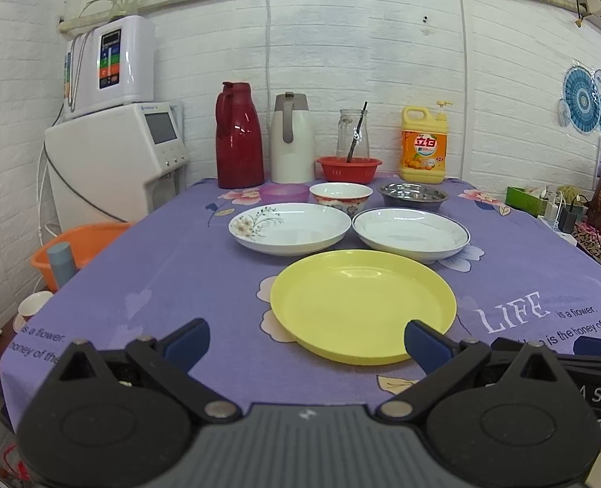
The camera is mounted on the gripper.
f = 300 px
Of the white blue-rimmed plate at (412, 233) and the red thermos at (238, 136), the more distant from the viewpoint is the red thermos.
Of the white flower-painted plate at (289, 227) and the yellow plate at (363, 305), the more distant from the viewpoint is the white flower-painted plate.
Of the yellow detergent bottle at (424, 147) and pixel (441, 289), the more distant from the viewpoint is the yellow detergent bottle at (424, 147).
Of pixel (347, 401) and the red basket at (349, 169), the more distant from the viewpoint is the red basket at (349, 169).
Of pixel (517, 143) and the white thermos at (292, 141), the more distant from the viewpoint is pixel (517, 143).
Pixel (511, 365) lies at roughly 0.07 m from the camera.
